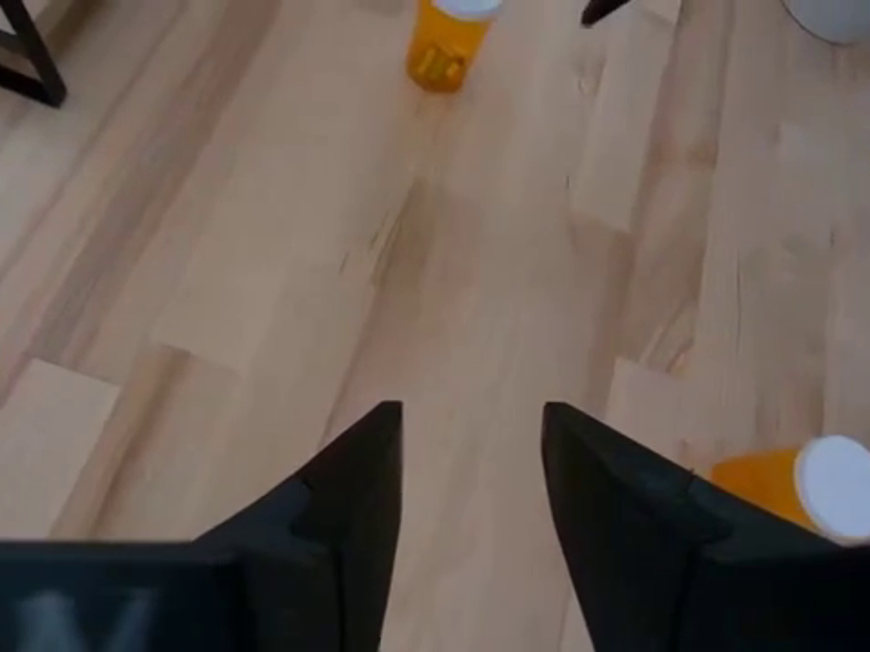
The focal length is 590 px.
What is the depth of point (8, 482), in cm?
24.5
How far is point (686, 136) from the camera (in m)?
0.396
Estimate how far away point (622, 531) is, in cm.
7.4
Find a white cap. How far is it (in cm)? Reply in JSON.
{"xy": [843, 489], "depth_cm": 26.3}
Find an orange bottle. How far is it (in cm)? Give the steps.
Pixel: (432, 47)
Edges: (413, 35), (479, 48)
Apparent span = √((479 - 413)² + (48 - 35)²) = 67 px
True span ≈ 3.8 cm
Depth = focal length · true span / apparent span = 590 · 3.8 / 67 = 33.5 cm
